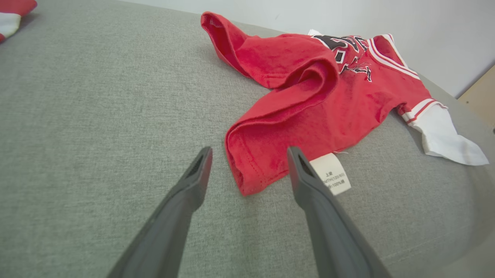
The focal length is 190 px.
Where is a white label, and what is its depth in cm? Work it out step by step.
Pixel: (330, 174)
Endpoints: (321, 156), (344, 191)
Apparent span = √((344 - 321)² + (191 - 156)²) = 42 px
True span ≈ 3.3 cm
Depth = focal length · true span / apparent span = 190 · 3.3 / 42 = 14.9 cm
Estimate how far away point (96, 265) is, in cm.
8.4
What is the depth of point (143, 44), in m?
0.197
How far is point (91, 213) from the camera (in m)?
0.095
